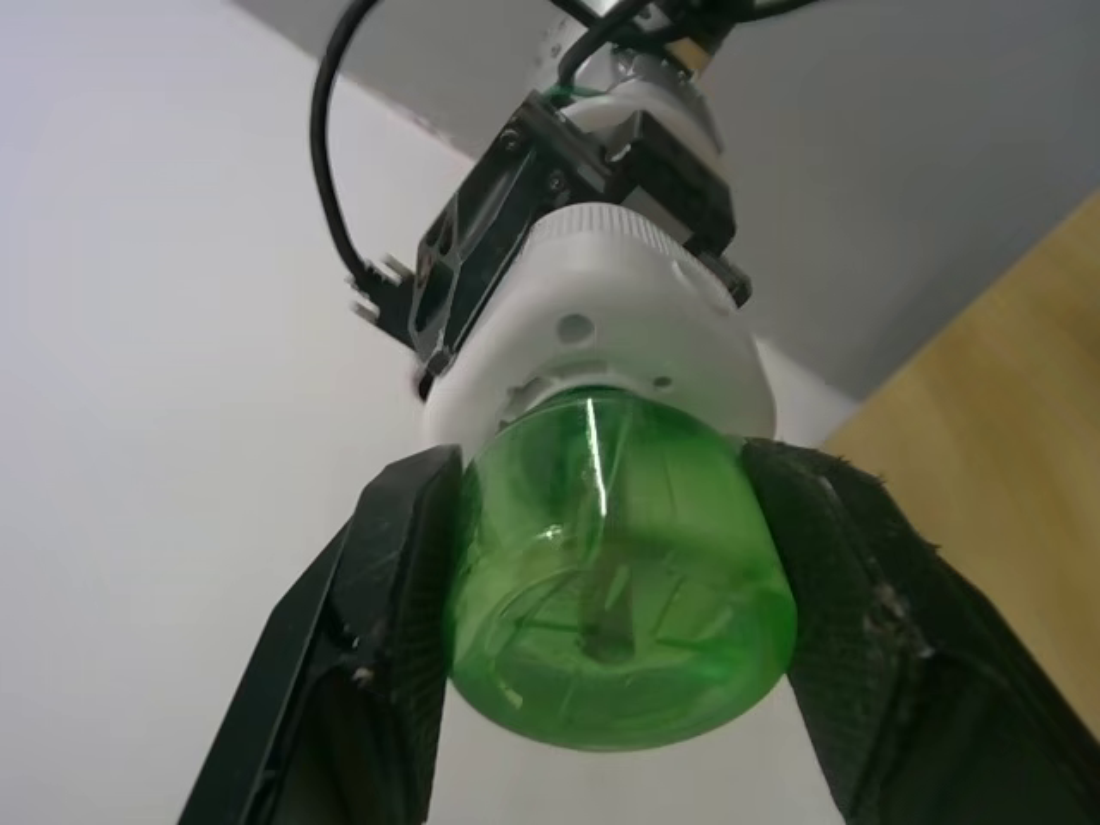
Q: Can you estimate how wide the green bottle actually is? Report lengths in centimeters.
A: Approximately 3.8cm
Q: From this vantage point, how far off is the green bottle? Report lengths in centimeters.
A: Approximately 7.4cm
